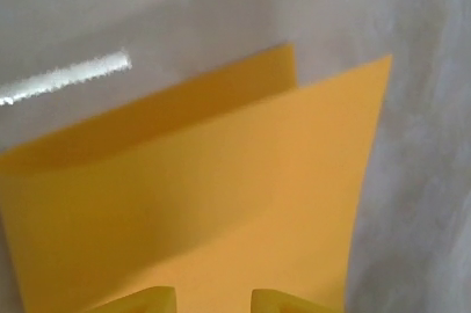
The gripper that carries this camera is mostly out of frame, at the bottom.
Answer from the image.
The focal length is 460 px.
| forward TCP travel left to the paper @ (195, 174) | 32 millimeters |
